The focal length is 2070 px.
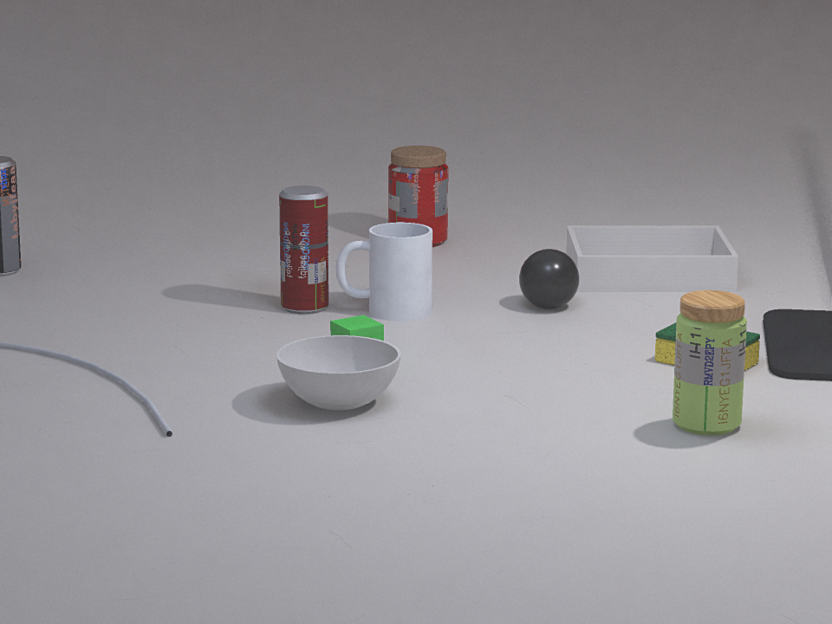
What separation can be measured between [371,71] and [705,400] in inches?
76.65

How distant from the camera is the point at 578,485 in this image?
1.782m

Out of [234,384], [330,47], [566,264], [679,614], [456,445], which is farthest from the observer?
[330,47]

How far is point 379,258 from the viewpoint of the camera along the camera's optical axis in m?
2.237

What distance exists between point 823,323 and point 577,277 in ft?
0.886

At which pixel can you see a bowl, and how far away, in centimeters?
[338, 360], 203.2 centimeters

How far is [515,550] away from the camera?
1646 mm

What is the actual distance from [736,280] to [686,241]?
141 mm

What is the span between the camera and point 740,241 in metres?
2.584

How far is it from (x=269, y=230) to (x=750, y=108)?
1.104 metres

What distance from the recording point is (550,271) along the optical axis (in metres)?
2.256

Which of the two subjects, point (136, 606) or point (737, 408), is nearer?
point (136, 606)

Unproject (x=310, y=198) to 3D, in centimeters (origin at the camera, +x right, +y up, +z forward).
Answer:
(-11.3, 12.3, 223.3)

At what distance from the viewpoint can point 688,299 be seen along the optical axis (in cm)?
189.1

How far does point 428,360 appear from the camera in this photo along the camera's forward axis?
211.7cm

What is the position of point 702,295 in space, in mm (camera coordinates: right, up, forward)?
(263, 16, 1905)

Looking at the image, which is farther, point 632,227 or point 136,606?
point 632,227

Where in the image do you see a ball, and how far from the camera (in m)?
(549, 279), 2.256 m

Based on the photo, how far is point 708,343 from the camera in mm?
1875
